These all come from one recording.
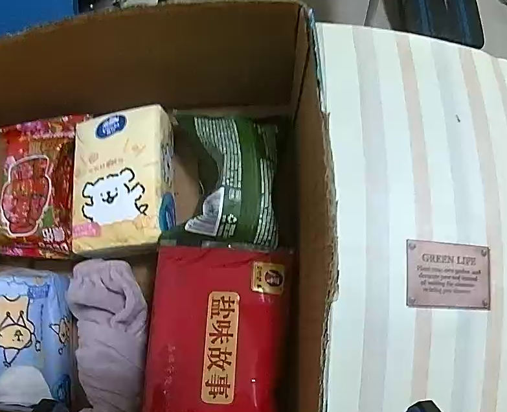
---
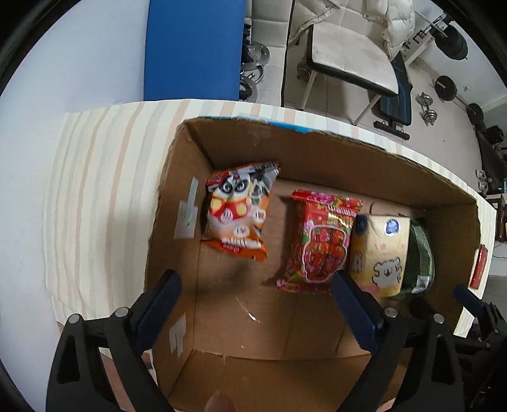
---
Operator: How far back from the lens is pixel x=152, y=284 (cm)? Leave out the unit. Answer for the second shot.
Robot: 10.9
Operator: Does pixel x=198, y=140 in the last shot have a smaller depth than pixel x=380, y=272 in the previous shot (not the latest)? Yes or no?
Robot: yes
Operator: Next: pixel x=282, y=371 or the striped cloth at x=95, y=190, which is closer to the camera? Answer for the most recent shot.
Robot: pixel x=282, y=371
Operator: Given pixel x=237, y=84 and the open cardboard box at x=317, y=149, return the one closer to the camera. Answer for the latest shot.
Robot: open cardboard box at x=317, y=149
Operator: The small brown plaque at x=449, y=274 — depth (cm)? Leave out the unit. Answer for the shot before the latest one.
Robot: 25.9
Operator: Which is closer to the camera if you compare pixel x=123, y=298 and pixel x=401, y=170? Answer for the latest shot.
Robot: pixel x=401, y=170
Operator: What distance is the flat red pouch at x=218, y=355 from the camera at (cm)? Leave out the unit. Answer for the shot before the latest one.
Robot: 17.9
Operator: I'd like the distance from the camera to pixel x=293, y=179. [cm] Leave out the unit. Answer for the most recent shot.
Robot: 20.2
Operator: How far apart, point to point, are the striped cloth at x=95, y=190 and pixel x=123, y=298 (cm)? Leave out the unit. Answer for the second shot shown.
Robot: 16.0
